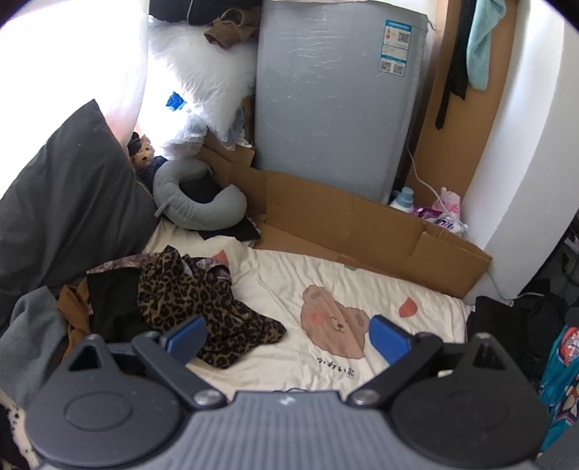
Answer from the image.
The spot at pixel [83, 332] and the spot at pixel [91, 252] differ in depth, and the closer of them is the spot at pixel [83, 332].
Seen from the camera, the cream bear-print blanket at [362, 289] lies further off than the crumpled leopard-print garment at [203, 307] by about 8.4 inches.
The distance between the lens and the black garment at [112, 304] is 19.2 inches.
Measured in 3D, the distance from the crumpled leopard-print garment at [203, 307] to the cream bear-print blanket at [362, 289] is 17.3 inches.
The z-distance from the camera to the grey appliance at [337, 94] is 23.0 inches.
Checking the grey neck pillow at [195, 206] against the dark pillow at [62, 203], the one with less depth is the dark pillow.
